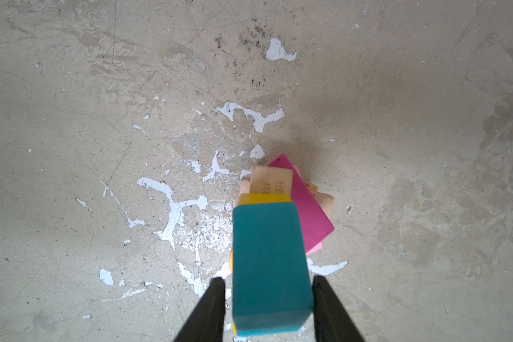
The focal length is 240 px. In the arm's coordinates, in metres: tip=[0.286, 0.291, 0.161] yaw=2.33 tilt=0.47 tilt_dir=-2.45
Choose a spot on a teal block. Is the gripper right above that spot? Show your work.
Teal block: pixel (273, 304)
Going straight down, the gripper lands at: (264, 292)
Error right in the picture ≈ 0.002 m
Error up in the picture ≈ 0.001 m
Picture right, in the arm's axes = (cos(yaw), sin(yaw)) = (cos(2.33), sin(2.33)) = (-0.688, 0.725)
Picture up, in the arm's axes = (-sin(yaw), cos(yaw)) = (-0.725, -0.688)
Move = error right · picture right + error up · picture up = 0.002 · (-0.688, 0.725) + 0.001 · (-0.725, -0.688) = (-0.002, 0.001) m
Target = tip + move = (0.286, 0.291) + (-0.002, 0.001) = (0.284, 0.292) m
Length of the move = √((-0.002)² + 0.001²) = 0.002 m
Lined up (within 0.02 m)? 0.002 < 0.02, so yes
